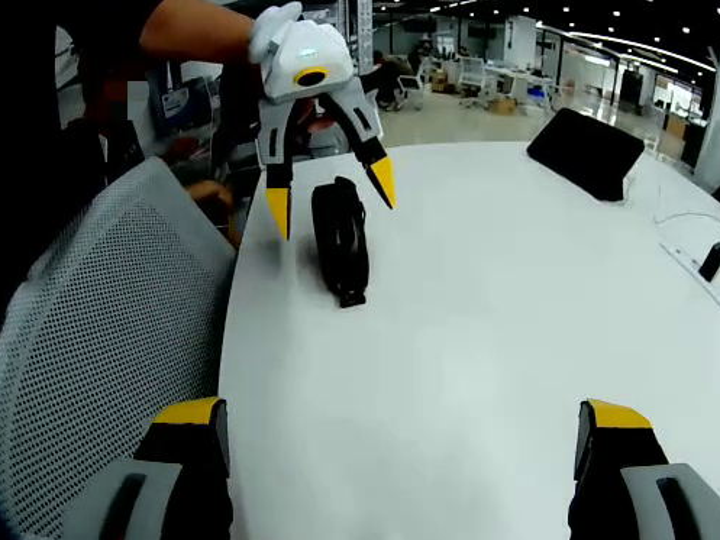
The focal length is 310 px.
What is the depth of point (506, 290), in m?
0.284
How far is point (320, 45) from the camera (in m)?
0.195
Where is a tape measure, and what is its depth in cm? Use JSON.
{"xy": [342, 238], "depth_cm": 26.7}
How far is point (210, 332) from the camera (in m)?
0.264
